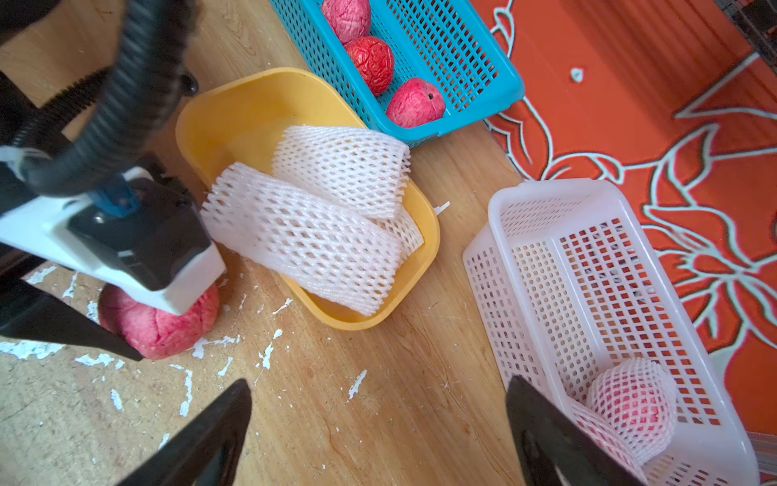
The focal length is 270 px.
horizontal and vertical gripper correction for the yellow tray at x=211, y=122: left: 16.4 centimetres, up: 6.3 centimetres
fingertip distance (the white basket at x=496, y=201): 23.6 centimetres
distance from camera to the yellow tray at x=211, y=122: 26.0 centimetres
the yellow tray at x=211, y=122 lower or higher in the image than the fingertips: higher
